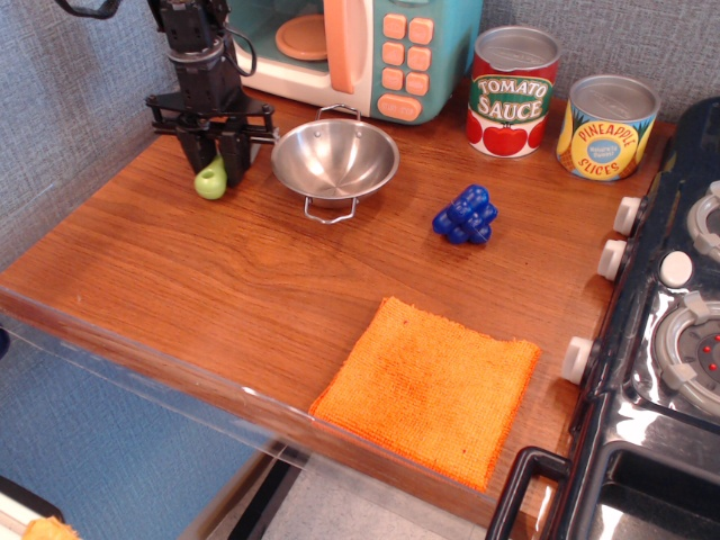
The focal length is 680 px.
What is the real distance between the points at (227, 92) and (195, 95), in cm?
2.6
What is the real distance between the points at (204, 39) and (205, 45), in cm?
0.4
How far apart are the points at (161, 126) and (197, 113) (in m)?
0.045
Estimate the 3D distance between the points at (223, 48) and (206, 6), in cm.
3.1
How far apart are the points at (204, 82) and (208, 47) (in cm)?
2.7
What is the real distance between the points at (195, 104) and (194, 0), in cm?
7.5
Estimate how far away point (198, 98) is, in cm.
49.5
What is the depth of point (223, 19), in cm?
47.0
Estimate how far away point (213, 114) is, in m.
0.501
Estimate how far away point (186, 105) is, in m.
0.502
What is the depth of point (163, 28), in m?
0.469
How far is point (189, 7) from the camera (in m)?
0.445
